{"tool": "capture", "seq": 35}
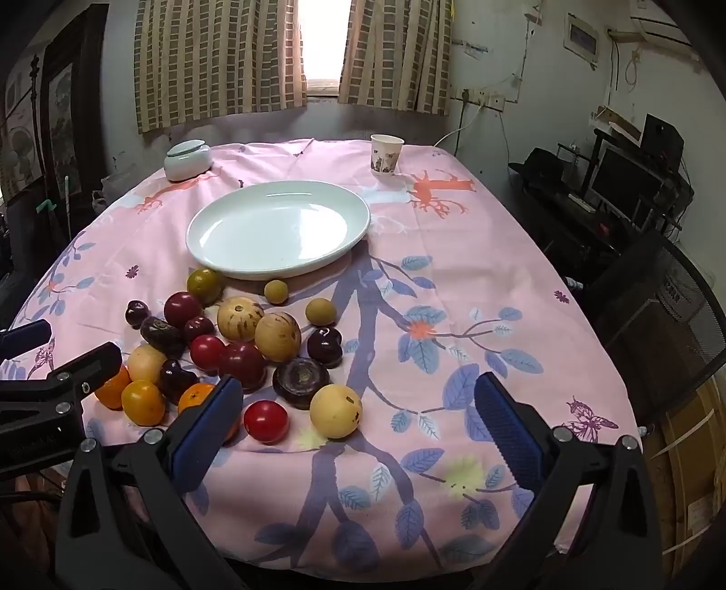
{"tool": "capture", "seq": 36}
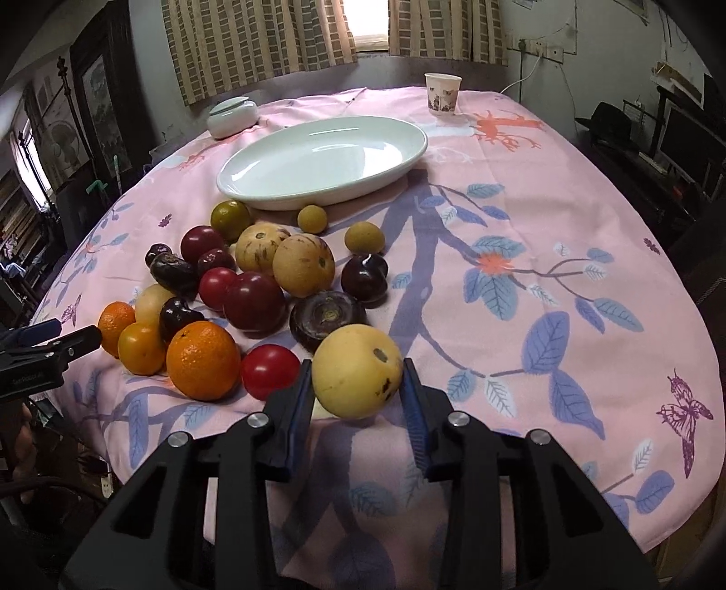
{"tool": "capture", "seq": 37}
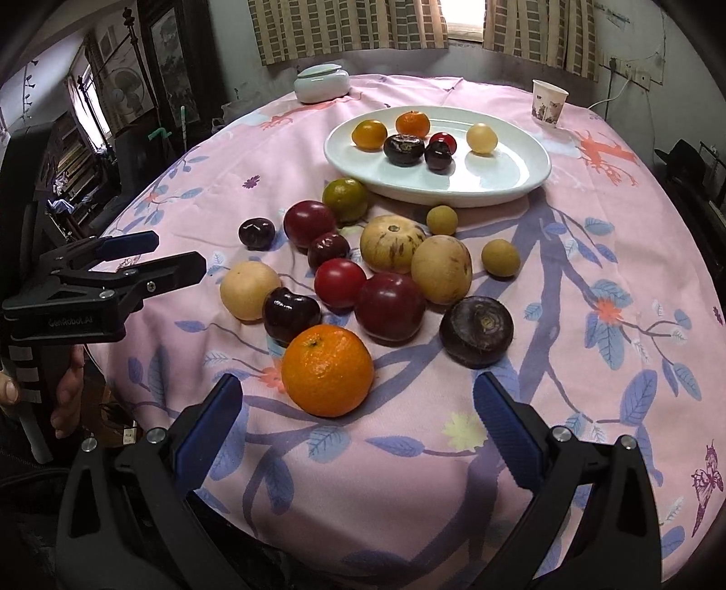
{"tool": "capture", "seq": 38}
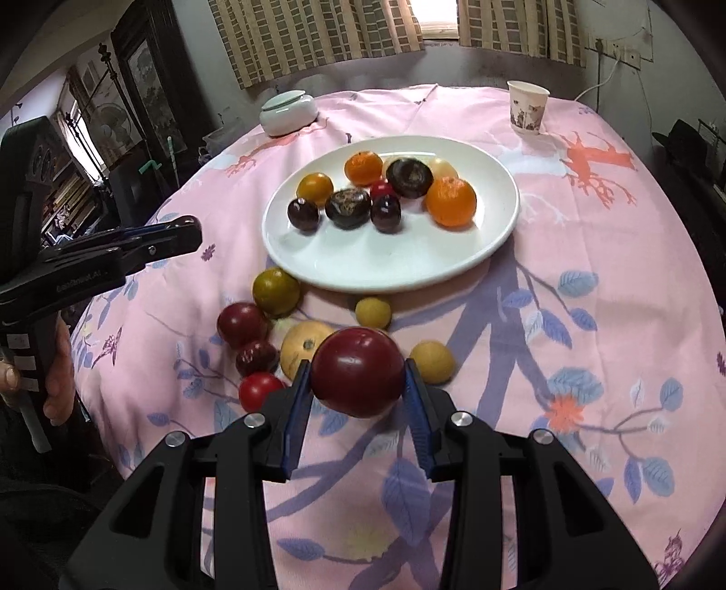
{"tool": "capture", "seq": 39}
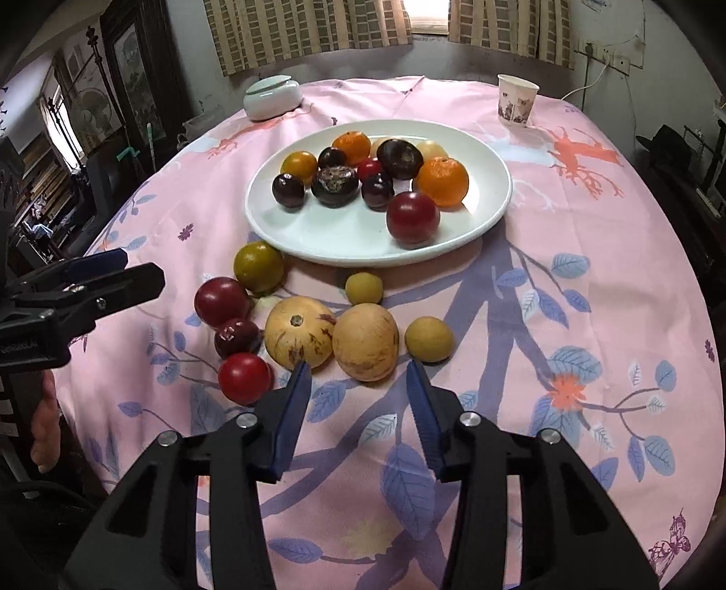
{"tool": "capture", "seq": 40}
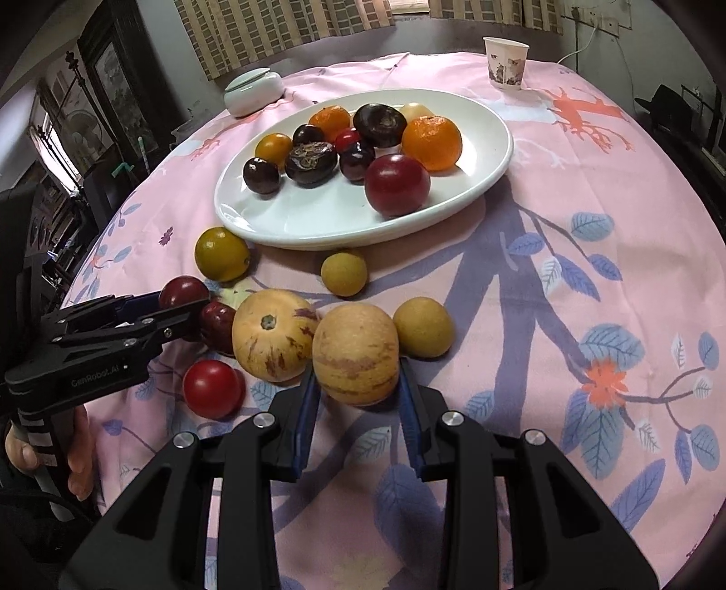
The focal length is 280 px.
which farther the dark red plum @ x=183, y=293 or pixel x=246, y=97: Pixel x=246, y=97
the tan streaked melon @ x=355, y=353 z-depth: 95 mm
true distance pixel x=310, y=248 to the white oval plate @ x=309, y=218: 51 mm
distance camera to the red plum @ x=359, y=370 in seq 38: 103 mm
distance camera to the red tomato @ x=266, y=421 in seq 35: 168 mm
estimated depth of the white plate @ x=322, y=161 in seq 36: 325 mm
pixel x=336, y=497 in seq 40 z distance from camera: 100 mm
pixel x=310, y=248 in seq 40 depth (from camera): 155 mm
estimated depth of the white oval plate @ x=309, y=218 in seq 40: 196 mm
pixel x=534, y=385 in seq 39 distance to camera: 139 mm
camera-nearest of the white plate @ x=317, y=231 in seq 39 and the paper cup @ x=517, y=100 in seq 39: The white plate
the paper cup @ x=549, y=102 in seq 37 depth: 320 mm
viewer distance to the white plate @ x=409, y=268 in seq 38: 223 mm
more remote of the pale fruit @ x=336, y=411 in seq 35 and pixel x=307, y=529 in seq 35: The pale fruit @ x=336, y=411 in seq 35
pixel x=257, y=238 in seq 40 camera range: 154 mm
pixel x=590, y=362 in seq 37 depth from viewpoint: 129 mm
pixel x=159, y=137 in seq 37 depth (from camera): 1305 mm
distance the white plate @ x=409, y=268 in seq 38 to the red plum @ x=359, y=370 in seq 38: 137 mm
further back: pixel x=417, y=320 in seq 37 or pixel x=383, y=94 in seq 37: Pixel x=383, y=94 in seq 37
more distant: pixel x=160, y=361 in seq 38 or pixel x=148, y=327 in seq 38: Pixel x=148, y=327 in seq 38
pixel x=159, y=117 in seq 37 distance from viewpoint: 1278 mm
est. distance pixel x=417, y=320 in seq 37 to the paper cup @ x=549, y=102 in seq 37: 504 mm
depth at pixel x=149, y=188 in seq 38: 1450 mm
